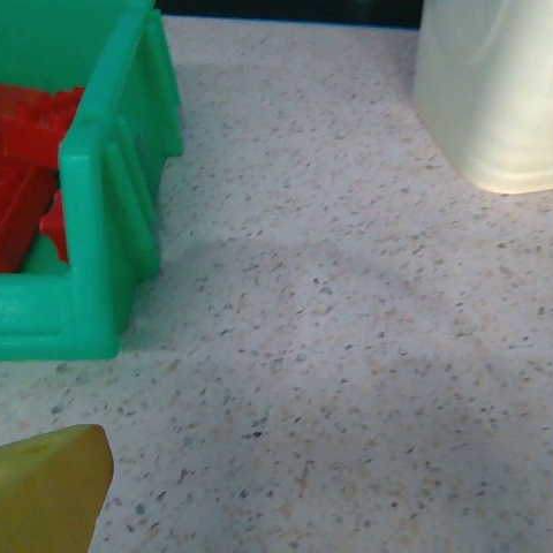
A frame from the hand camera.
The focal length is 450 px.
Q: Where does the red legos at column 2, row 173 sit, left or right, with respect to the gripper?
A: The red legos at column 2, row 173 lies to the gripper's left.
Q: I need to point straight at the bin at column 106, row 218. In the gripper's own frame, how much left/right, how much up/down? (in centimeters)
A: To center the bin at column 106, row 218 on the tool axis, the gripper moves 7.4 cm to the left and 2.6 cm up.
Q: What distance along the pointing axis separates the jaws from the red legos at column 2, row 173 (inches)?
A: Ignoring sideways offset, the red legos at column 2, row 173 is ahead of the fingertips along the approach axis by 5.4 in.
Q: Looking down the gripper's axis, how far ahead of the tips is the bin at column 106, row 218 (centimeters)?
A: The fingertips would draw level with the bin at column 106, row 218 after a forward move of 7.2 cm.
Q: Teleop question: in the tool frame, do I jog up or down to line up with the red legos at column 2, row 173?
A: In the end effector's frame, pointing straight at the red legos at column 2, row 173 requires the gripper to move up.
